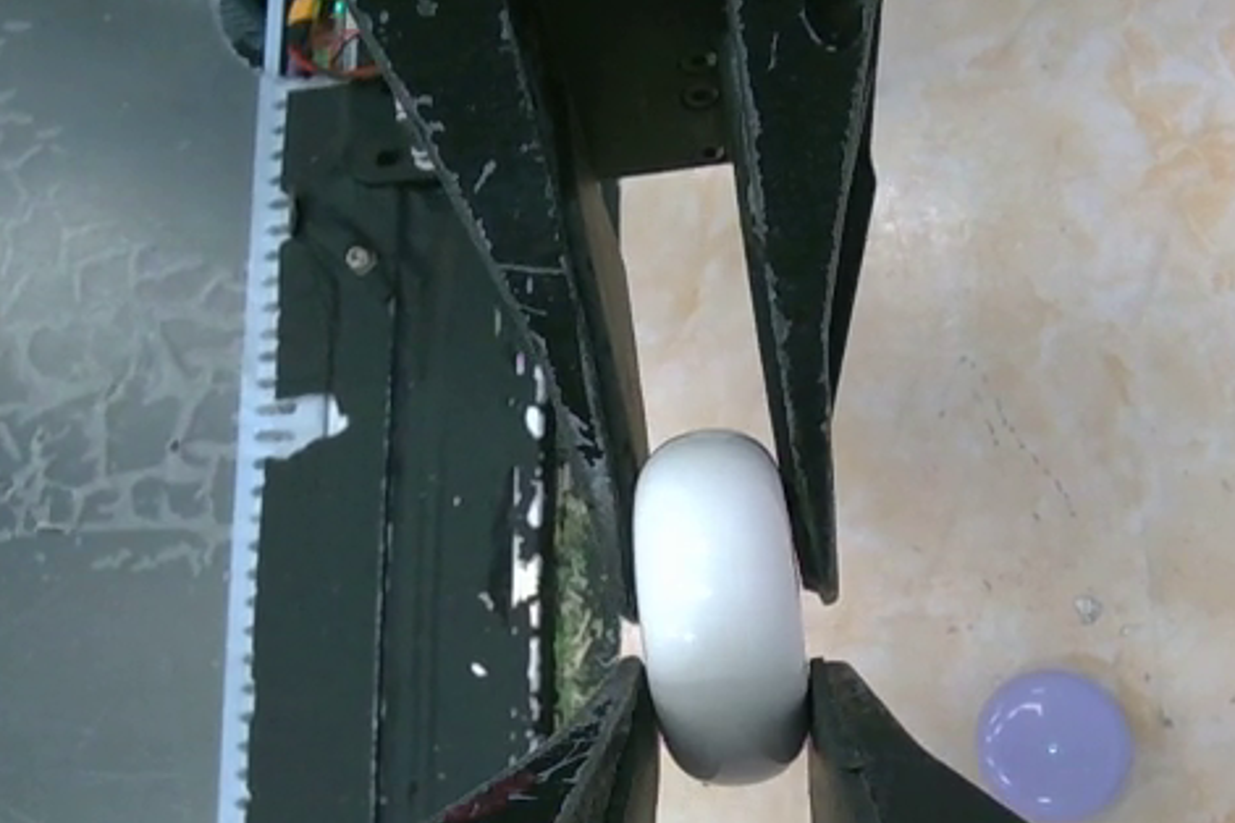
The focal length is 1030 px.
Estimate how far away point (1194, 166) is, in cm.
35.9
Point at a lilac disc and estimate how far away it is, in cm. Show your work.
Location: (1055, 743)
Opposite edges: (976, 746), (1131, 746)
Size in the image = 1131 − 976 = 155 px
Physical size ≈ 4.8 cm
Depth = focal length × physical size ÷ size in the image = 1030 × 4.8 ÷ 155 = 31.9 cm
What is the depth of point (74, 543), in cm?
41.5
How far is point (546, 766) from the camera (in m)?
0.101
